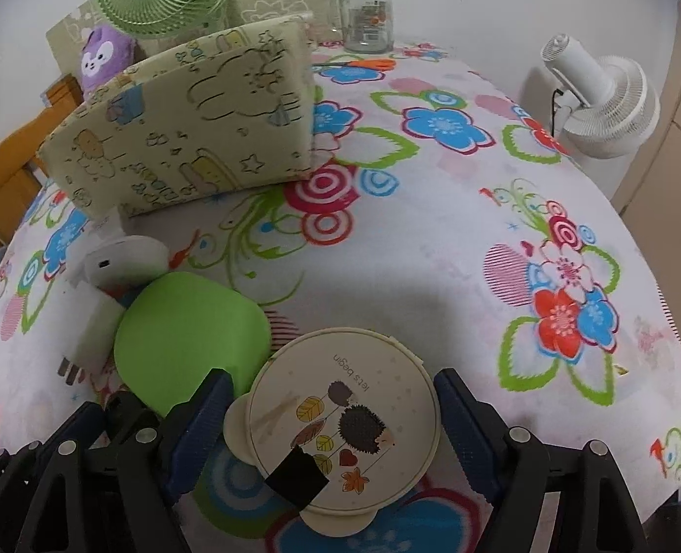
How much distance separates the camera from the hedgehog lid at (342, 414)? 10 cm
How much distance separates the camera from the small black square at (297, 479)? 9 cm
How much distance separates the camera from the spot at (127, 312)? 14 cm
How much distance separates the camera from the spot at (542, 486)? 5 cm
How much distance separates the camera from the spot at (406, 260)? 16 cm
